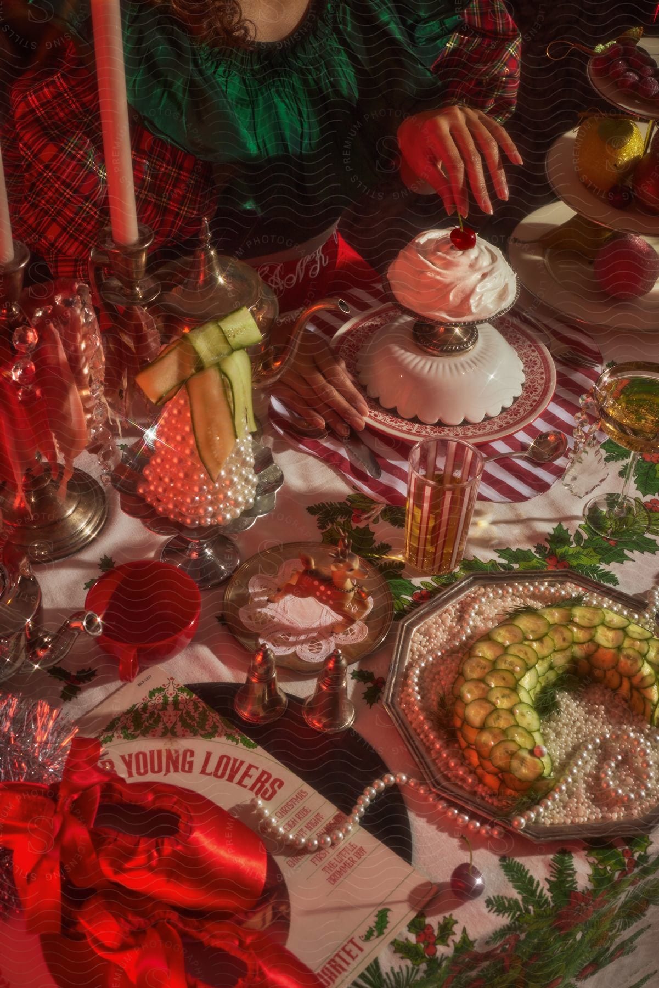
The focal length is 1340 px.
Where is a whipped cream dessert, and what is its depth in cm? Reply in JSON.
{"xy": [451, 279], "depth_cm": 142.1}
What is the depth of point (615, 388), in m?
1.386
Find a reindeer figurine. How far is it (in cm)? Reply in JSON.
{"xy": [330, 585], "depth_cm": 126.1}
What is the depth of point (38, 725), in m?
1.153
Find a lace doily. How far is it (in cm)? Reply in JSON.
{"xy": [297, 619], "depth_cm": 127.5}
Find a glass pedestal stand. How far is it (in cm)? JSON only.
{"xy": [198, 540], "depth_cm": 131.7}
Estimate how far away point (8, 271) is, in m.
1.198
